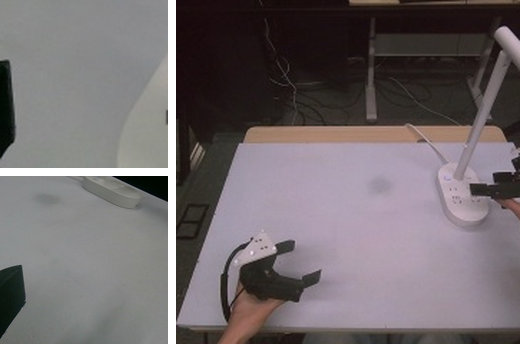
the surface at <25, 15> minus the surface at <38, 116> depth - 5.1 cm.
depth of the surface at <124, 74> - 23.5 cm.
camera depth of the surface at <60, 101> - 24.9 cm.
